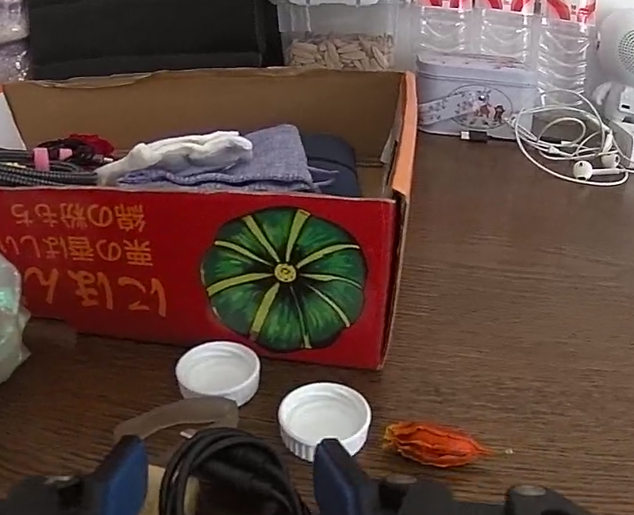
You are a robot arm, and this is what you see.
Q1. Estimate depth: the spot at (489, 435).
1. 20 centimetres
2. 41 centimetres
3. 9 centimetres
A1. 1. 20 centimetres

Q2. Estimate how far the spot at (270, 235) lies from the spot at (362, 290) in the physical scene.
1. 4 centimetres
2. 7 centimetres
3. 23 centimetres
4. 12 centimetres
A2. 1. 4 centimetres

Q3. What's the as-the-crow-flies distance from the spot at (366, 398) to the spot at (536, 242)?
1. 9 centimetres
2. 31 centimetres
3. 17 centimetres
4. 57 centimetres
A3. 3. 17 centimetres

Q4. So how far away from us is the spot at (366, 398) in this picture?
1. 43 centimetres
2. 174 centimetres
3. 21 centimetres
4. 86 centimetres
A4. 3. 21 centimetres

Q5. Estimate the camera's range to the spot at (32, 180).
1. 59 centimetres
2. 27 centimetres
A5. 2. 27 centimetres

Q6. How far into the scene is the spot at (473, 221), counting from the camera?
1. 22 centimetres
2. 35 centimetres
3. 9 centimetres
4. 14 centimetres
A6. 2. 35 centimetres

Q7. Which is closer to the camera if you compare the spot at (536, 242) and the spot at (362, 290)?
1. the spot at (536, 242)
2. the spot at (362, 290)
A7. 2. the spot at (362, 290)

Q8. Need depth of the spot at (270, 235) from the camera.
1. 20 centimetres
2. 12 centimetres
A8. 1. 20 centimetres

